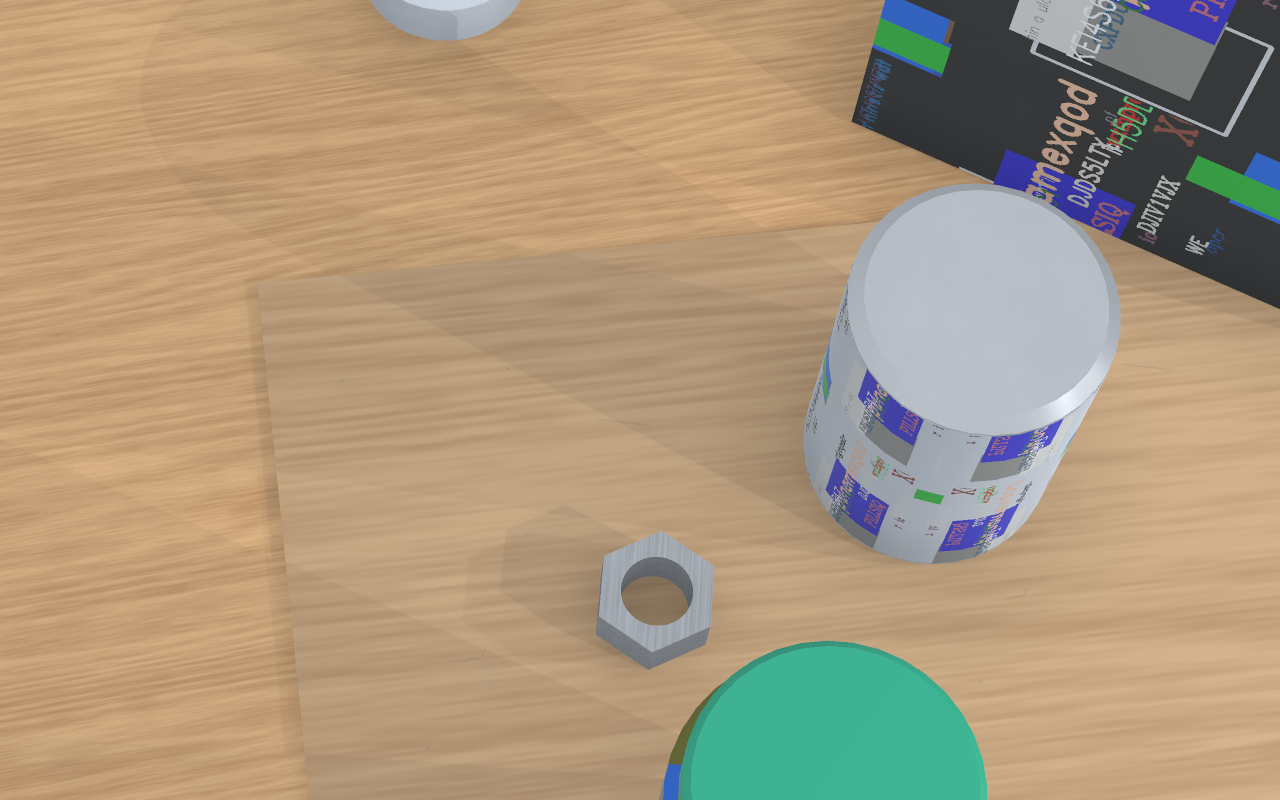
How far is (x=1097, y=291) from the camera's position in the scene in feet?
2.596

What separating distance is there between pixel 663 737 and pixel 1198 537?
17.3 centimetres

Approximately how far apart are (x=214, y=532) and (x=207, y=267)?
86 millimetres

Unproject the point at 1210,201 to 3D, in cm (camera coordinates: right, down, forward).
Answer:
(16.9, -5.9, 87.8)

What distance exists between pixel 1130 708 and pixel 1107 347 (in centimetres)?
13.0

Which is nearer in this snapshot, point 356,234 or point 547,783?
point 547,783

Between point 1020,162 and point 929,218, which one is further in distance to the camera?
point 1020,162

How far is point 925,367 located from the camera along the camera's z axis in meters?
0.779

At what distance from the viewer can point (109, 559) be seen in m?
0.862

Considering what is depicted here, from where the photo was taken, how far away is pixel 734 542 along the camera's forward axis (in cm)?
87.4

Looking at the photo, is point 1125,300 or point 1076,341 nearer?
point 1076,341

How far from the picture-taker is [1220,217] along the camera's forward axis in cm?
88.4

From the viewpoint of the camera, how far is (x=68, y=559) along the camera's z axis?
861mm

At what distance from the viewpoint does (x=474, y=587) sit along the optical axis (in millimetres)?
864

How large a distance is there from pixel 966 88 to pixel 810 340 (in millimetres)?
89

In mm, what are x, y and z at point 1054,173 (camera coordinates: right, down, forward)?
(127, -69, 903)

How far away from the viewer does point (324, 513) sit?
869 millimetres
